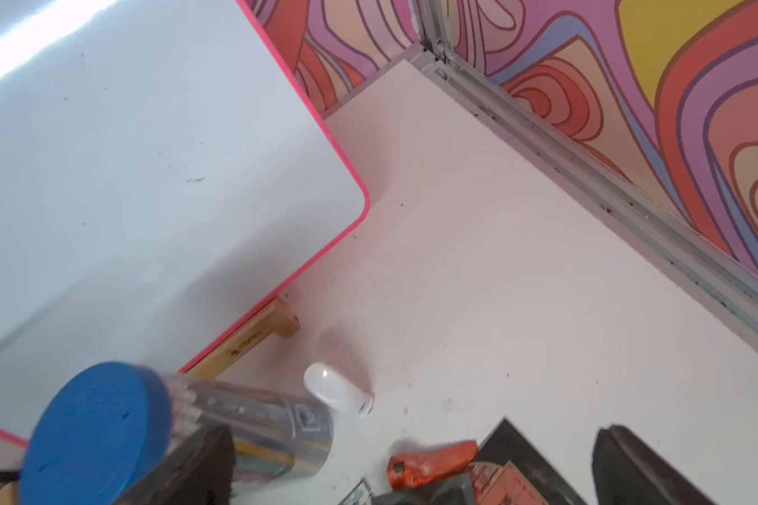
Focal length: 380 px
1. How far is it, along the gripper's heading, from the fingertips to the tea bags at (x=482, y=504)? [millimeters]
About 116 mm.
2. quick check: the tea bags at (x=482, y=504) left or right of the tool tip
Right.
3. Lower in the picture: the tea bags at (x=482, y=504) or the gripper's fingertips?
The tea bags at (x=482, y=504).
